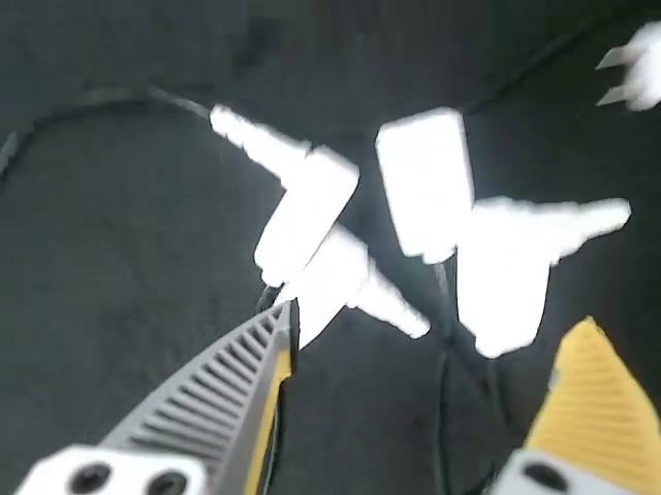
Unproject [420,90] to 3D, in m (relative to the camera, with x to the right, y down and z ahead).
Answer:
(0.042, -0.062, 0.194)

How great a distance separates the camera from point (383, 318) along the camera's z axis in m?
0.225

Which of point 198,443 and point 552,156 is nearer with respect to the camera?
point 198,443

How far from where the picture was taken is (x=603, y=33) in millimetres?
181

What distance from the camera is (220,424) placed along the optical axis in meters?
0.085

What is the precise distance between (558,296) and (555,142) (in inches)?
2.73

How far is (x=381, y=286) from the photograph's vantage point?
0.709ft

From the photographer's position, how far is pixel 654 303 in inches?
8.28

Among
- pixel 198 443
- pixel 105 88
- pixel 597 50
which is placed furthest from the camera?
pixel 105 88

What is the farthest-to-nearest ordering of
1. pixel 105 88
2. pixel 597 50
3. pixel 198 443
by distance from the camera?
pixel 105 88
pixel 597 50
pixel 198 443

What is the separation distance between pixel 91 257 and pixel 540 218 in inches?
8.22

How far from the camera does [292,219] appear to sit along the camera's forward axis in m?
0.194

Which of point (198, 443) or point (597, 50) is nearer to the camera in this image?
point (198, 443)

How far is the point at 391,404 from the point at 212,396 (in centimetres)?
16.7

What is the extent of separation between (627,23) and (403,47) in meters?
0.085

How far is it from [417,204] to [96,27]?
6.09 inches

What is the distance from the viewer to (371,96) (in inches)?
7.73

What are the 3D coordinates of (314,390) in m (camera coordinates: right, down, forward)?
(-0.003, 0.077, 0.242)

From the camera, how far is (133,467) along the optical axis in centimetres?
7.1

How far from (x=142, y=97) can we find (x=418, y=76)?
0.391 feet

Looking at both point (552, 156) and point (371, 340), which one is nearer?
point (552, 156)

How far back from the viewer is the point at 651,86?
0.180 metres

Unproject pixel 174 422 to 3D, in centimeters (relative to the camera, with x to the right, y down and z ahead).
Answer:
(-2.6, 3.3, 8.5)
